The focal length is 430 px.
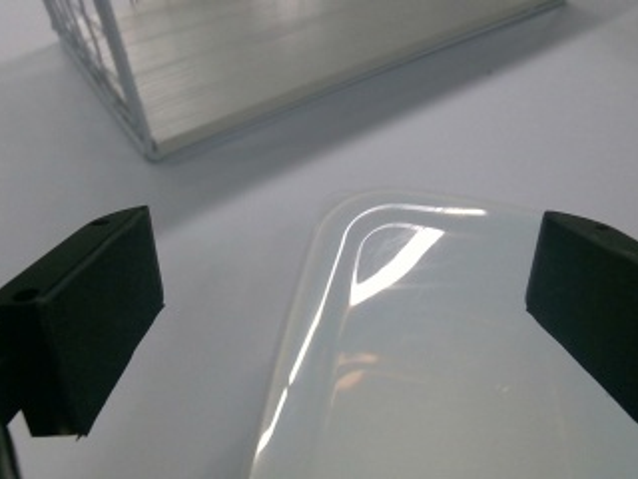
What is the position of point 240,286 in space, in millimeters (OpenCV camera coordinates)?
(-35, 21, 193)

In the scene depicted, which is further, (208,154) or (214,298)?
(208,154)

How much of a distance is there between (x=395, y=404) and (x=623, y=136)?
0.785 ft

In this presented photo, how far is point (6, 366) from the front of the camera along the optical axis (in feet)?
0.204

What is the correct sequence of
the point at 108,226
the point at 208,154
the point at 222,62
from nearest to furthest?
1. the point at 108,226
2. the point at 208,154
3. the point at 222,62

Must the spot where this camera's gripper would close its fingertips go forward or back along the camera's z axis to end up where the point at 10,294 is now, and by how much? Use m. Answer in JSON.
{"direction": "back", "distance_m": 0.050}

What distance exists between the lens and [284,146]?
0.252 metres

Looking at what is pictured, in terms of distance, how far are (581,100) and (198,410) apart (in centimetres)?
31.2

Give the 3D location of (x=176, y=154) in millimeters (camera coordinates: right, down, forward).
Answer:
(-80, -48, 242)

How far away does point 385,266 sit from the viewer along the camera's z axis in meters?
0.206

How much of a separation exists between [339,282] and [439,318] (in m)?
0.047

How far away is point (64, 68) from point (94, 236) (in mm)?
269

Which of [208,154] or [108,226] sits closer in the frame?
[108,226]

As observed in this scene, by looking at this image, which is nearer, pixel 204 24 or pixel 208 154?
pixel 208 154

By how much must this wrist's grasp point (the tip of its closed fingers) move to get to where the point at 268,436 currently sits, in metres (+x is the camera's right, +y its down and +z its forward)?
(-0.028, 0.065, 0.043)

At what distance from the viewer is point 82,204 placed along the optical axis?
8.48 inches

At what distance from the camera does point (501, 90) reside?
0.987 ft

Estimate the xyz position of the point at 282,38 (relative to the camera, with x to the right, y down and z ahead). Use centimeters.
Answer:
(-2.5, -13.8, 29.6)

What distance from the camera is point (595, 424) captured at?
0.552ft

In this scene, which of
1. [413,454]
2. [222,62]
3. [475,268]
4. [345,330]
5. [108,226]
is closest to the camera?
[108,226]

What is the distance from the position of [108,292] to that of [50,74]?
0.897ft

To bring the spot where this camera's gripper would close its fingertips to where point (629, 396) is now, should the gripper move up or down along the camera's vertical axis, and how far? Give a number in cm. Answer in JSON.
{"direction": "down", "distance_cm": 2.1}

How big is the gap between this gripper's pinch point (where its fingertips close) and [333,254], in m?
0.095

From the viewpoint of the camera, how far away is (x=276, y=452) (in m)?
0.153

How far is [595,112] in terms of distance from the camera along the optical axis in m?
0.293

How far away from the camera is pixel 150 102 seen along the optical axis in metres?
0.245

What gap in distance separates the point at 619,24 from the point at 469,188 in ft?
0.897
